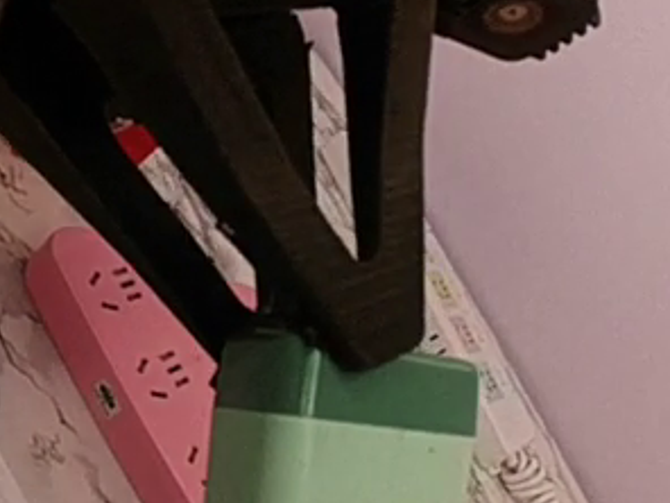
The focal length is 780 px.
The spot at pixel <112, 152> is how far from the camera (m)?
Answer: 0.129 metres
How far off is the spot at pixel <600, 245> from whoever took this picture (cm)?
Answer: 73.9 centimetres
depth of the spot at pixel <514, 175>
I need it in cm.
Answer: 76.6 centimetres
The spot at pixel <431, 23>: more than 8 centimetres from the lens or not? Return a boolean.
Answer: True
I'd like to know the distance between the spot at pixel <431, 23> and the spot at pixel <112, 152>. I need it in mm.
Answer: 58 millimetres
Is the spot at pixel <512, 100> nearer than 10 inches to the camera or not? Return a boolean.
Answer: False
